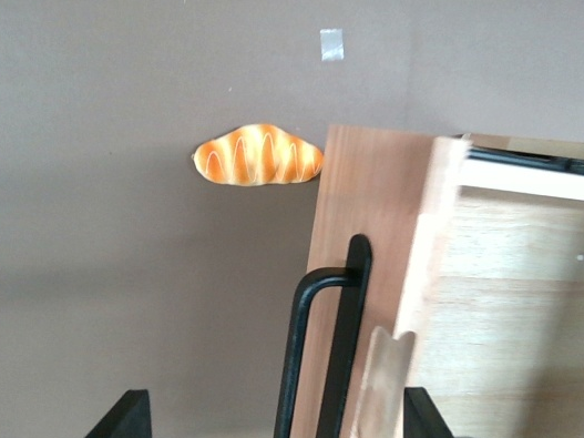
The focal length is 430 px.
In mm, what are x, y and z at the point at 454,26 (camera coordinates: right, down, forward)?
(186, -219, 491)

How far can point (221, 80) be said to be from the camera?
448 mm

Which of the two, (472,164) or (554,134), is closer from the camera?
(472,164)

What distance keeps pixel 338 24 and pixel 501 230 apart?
0.920 ft

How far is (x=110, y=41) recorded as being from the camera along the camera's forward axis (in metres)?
0.42

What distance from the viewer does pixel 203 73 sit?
17.43 inches

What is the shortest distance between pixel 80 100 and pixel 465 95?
0.42 meters

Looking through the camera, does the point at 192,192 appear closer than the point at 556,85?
Yes

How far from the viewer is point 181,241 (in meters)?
0.48

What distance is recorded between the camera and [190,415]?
1.732 ft

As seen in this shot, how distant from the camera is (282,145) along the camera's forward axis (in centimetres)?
44.3

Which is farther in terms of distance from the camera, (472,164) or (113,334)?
(113,334)

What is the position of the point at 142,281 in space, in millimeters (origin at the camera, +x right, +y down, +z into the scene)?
(-165, 69, 477)

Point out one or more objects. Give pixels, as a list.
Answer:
- handle (330, 343)

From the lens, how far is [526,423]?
1.216 feet

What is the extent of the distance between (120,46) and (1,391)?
1.276 ft

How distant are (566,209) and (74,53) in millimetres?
450

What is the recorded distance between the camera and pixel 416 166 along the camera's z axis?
0.618 feet
